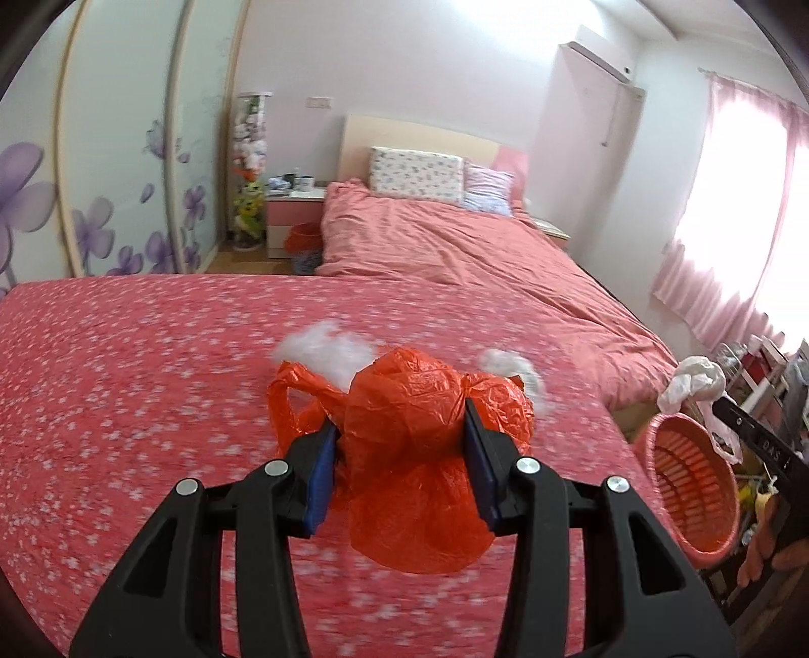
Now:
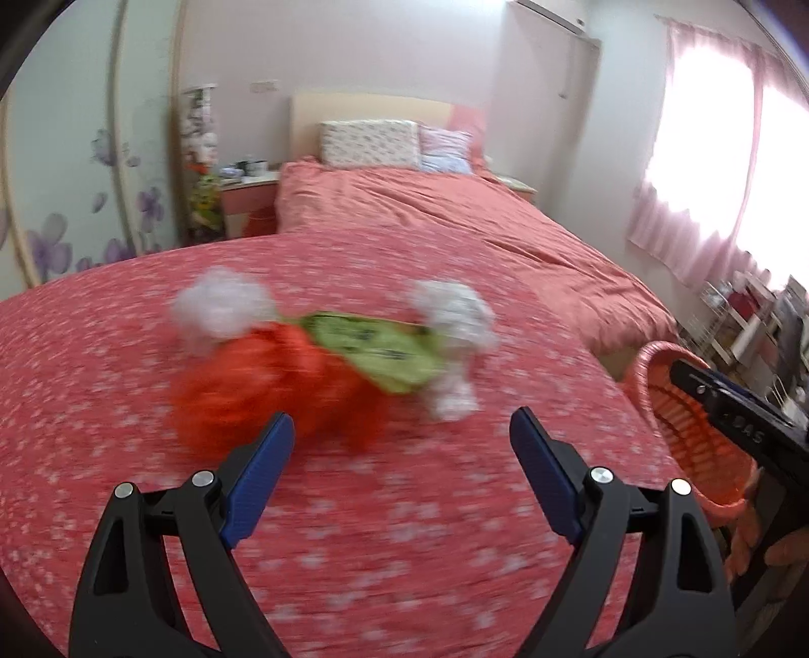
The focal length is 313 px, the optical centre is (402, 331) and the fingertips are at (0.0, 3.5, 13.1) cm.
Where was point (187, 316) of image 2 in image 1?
[294, 363]
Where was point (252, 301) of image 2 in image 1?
[361, 361]
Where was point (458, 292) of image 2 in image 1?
[519, 364]
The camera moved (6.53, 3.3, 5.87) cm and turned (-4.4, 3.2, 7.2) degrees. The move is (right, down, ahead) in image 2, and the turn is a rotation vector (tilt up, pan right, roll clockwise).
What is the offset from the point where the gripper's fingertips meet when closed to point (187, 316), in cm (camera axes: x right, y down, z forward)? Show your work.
Same point in image 1: (294, 363)
Lens distortion: too large to triangulate
Estimated depth ≈ 20.5 cm
Right of the camera ≈ -17.1 cm
Down from the camera ≈ -1.1 cm
From the fingertips = (right, down, depth) - fingertips = (-17.1, -1.1, 20.5) - (0.0, 3.5, 13.1) = (-17.1, -4.6, 7.4) cm
Would closing now pinch that exact spot? no
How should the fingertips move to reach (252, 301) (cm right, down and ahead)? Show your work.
Same point in image 1: (361, 361)
Lens distortion: too large to triangulate
Estimated depth ≈ 20.2 cm
Right of the camera ≈ -10.6 cm
Down from the camera ≈ -2.1 cm
From the fingertips = (right, down, depth) - fingertips = (-10.6, -2.1, 20.2) - (0.0, 3.5, 13.1) = (-10.6, -5.6, 7.1) cm
Would closing now pinch that exact spot? no
